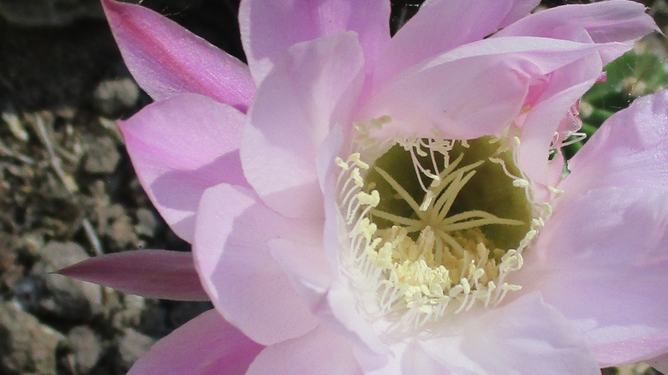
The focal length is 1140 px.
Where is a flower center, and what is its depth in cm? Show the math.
Pixel: (437, 225)
Edge pixels: (353, 260), (529, 186)
Size in the image = sqrt((529 - 353)**2 + (260 - 186)**2) = 191 px
True size ~ 3.2 cm
Distance = focal length * true size / size in the image = 1140 * 3.2 / 191 = 19.1 cm
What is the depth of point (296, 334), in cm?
15.2
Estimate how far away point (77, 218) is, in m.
0.237
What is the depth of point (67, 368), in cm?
23.0
